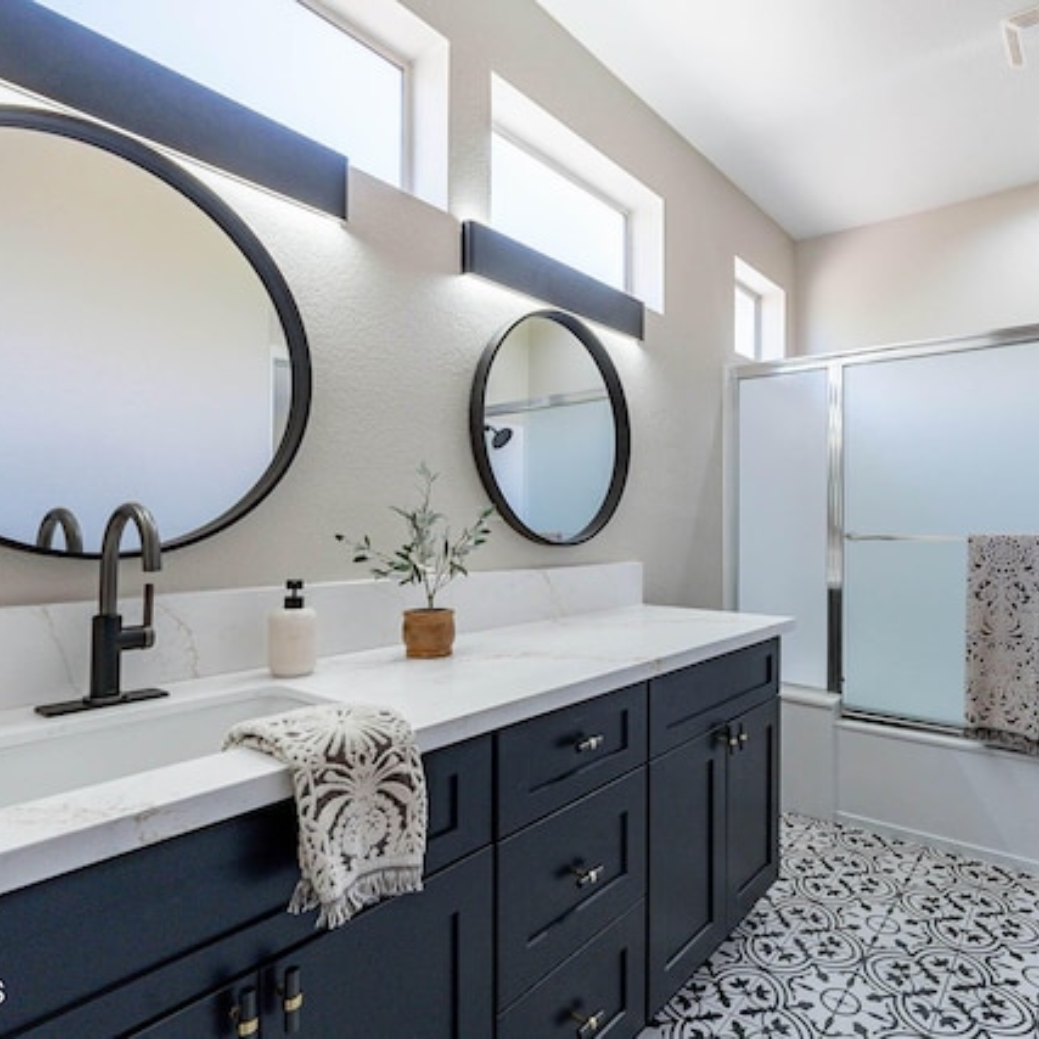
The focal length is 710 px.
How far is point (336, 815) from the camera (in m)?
0.871
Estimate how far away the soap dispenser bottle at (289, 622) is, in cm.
133.4
